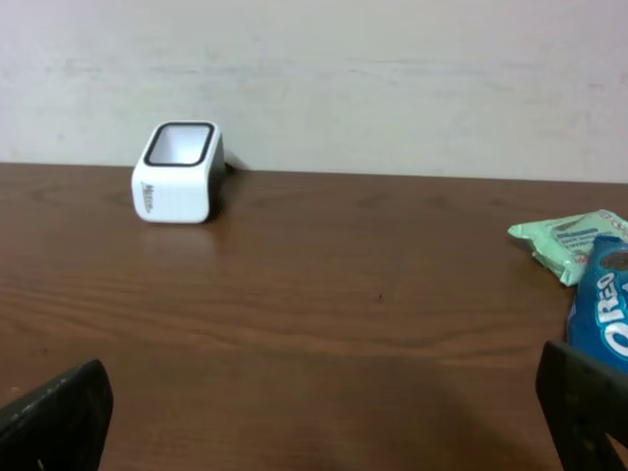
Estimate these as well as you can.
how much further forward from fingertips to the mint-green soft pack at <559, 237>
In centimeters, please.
30.0 centimeters
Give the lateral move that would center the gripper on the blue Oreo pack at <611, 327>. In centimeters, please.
21.2 centimeters to the right
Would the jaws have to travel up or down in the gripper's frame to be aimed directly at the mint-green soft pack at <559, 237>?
Down
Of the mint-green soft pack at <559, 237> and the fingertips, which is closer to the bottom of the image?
The fingertips
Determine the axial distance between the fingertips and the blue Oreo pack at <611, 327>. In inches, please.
6.9 inches
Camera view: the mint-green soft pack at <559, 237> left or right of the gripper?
Right
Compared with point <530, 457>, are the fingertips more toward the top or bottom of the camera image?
Top
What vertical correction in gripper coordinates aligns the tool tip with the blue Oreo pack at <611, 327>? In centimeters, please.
11.5 centimeters down
